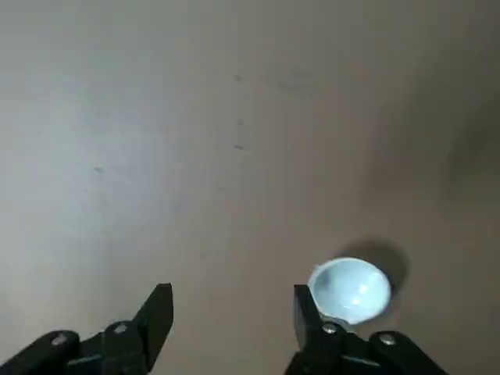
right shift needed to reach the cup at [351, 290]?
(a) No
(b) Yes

b

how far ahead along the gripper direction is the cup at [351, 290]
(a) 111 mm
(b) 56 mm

a

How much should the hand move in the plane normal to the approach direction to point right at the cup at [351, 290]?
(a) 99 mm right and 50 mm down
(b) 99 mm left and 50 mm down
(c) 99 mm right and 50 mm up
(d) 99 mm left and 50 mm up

a

